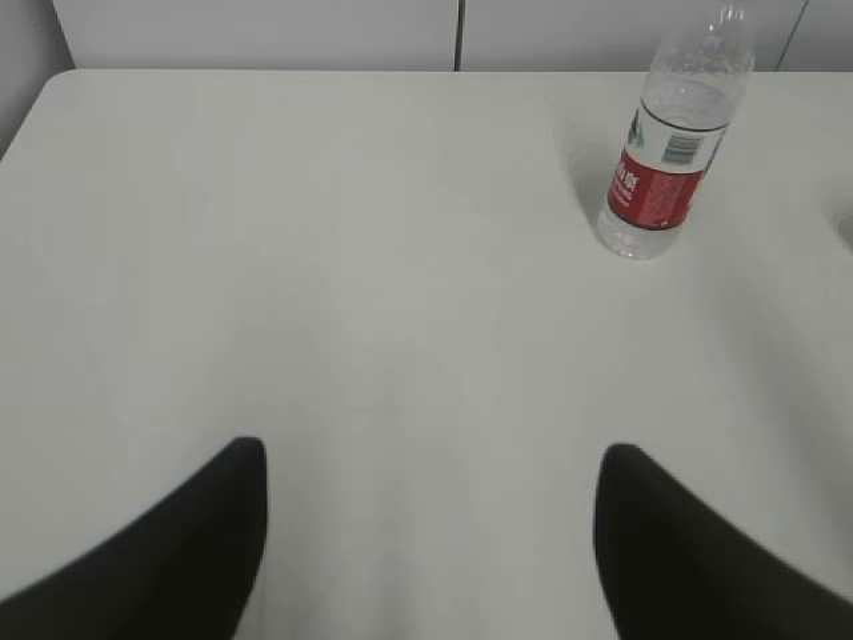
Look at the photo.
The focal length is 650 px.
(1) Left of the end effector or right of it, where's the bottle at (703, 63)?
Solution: right
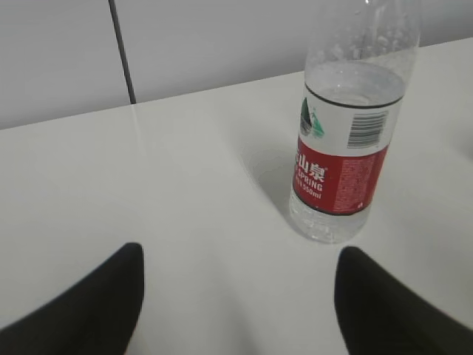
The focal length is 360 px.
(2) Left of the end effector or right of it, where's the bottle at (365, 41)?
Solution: right
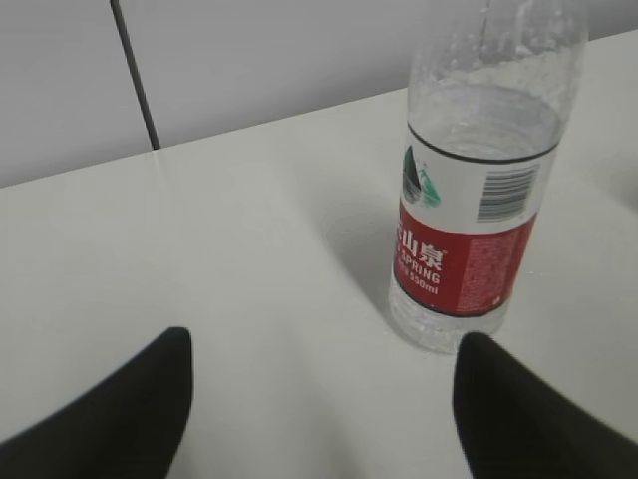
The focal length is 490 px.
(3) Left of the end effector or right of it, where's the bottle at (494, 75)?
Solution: right
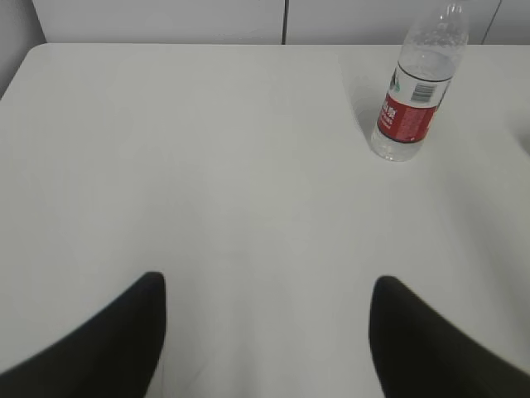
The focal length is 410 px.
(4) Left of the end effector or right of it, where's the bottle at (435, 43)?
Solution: right
